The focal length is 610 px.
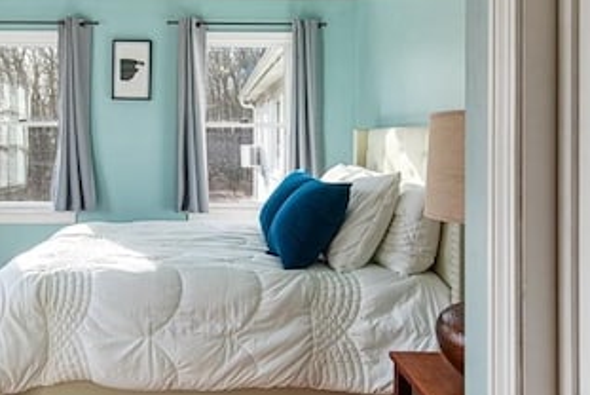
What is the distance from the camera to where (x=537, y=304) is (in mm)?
1003

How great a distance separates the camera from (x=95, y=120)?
14.0 feet

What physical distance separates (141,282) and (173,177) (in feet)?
7.23

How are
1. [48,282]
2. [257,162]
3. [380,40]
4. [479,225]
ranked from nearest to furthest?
[479,225] → [48,282] → [380,40] → [257,162]

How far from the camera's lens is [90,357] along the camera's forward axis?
2224 millimetres

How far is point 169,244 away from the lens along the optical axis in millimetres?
2926

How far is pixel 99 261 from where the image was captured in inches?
95.3

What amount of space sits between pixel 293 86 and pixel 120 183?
56.5 inches

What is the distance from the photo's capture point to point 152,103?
431 centimetres

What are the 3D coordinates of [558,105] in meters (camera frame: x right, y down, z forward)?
(0.39, -0.14, 0.96)

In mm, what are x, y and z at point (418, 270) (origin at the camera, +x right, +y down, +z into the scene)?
(465, 271, 2537)

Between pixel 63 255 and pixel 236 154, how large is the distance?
7.23ft

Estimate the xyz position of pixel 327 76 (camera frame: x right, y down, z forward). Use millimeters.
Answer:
(225, -887, 4456)

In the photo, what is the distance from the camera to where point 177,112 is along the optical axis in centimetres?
431

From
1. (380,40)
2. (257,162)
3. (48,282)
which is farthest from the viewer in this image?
(257,162)

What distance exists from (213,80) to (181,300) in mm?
2520

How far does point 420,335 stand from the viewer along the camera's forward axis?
235 cm

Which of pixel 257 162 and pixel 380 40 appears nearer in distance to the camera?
pixel 380 40

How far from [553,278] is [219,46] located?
12.2 feet

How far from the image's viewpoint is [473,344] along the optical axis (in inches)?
46.6

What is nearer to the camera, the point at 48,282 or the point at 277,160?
the point at 48,282

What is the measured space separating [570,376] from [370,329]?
137cm

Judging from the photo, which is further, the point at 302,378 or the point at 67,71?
the point at 67,71
